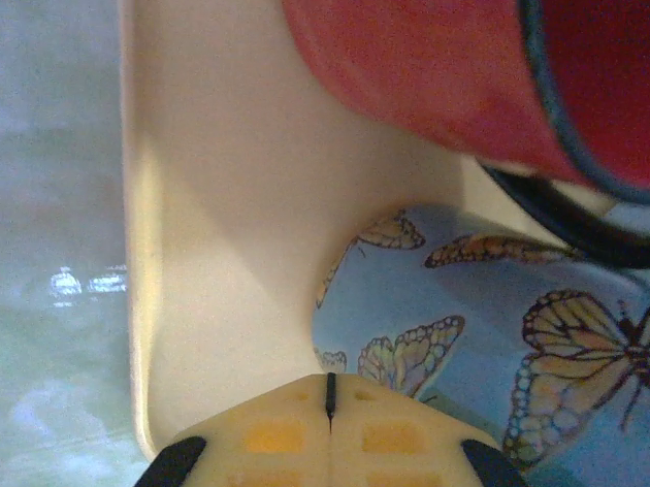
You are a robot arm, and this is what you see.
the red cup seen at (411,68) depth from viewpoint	2.6 inches
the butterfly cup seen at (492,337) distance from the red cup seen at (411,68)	2.1 inches
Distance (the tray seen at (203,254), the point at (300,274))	1.3 inches
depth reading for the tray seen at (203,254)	4.9 inches
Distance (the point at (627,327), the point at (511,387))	0.9 inches
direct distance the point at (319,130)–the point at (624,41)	3.1 inches
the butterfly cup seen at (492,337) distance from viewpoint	3.2 inches
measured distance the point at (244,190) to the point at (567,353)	3.6 inches
